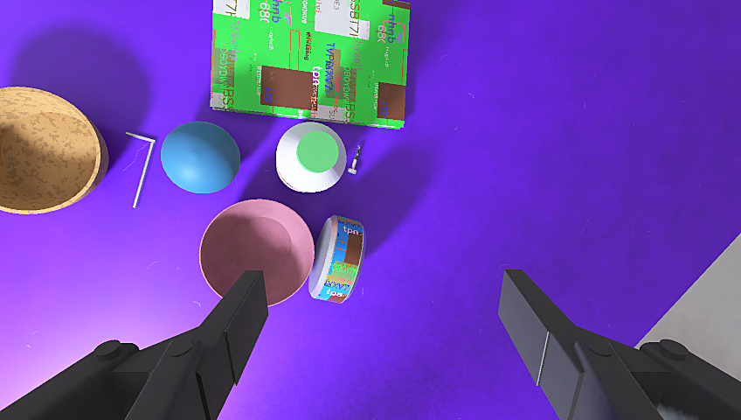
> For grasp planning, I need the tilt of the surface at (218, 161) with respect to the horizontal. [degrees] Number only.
35
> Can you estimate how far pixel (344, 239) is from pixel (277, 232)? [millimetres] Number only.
96
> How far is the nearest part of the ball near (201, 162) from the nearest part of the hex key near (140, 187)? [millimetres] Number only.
26
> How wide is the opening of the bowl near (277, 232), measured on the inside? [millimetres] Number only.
102
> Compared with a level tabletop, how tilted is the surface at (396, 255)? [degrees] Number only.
0
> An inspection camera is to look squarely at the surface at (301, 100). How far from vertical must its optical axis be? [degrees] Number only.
0
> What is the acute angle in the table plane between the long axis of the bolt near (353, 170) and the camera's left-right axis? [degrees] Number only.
73
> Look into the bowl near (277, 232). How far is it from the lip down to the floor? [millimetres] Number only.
45
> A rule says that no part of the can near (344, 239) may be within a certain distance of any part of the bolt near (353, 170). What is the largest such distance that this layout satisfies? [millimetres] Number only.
56
